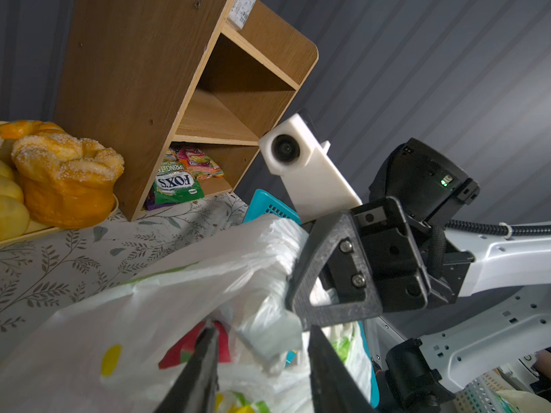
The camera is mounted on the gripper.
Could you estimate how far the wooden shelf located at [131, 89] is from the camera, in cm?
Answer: 33.2 cm
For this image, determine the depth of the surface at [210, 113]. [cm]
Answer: 50.6 cm
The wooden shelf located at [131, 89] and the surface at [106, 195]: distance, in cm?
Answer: 15.2 cm
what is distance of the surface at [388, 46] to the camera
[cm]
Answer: 55.3 cm
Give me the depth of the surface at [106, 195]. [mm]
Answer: 329 mm
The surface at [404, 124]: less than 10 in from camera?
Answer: No
